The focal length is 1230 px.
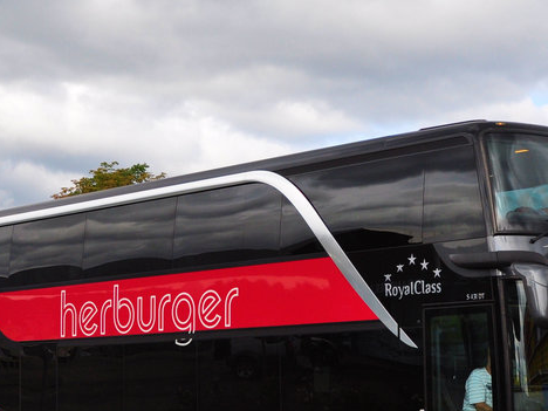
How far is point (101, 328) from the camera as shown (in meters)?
15.6

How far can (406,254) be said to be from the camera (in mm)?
12069

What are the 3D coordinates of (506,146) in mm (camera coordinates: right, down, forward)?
(2229, -562, 11667)

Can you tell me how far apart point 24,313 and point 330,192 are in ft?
18.8

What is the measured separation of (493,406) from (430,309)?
3.85 ft

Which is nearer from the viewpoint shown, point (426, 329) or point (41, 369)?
point (426, 329)

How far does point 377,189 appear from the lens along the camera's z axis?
12.5 m

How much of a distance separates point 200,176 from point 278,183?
57.4 inches

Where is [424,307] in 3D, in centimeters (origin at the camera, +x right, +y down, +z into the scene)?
(147, 99, 1185)

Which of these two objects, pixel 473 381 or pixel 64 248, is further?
pixel 64 248

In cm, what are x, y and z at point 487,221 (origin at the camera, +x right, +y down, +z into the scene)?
(199, 15, 1135)

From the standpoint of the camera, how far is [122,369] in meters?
15.2

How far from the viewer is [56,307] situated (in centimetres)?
1627

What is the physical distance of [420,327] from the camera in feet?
38.9

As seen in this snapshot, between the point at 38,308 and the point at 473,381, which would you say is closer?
the point at 473,381

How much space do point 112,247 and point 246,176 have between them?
96.5 inches

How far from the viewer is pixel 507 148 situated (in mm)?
11666

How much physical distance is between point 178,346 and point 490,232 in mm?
4622

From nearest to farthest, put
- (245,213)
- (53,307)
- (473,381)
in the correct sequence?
(473,381), (245,213), (53,307)

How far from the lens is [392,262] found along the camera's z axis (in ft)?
40.1

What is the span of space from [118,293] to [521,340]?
5.94 meters

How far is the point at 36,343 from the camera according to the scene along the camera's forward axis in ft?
54.2

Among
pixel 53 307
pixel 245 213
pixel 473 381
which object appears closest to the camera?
pixel 473 381
